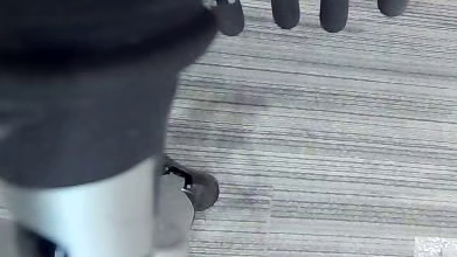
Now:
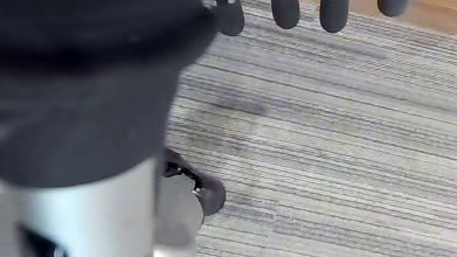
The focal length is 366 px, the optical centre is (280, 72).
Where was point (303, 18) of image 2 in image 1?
hidden
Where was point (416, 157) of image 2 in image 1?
[404, 124]
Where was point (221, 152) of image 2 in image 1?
[208, 146]
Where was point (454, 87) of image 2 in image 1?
[433, 50]
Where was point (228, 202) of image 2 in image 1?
[222, 194]
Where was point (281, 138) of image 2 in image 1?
[267, 124]
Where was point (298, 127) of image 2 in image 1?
[283, 111]
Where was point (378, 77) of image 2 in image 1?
[357, 51]
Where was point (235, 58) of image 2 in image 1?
[211, 50]
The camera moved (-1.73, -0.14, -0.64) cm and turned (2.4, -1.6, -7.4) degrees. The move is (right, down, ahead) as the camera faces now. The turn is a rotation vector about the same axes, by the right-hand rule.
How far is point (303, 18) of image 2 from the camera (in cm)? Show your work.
In image 1: hidden, so can't triangulate
Depth ≈ 65.4 cm
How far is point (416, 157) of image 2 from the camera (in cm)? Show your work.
In image 1: (404, 124)
Lens distortion: small
With the camera's turn undone = (404, 124) rotated by (-2.4, 1.6, 7.4) degrees = (408, 157)
Shift in x = 408 − 416 = -8 px, too small to triangulate
Depth ≈ 60.6 cm
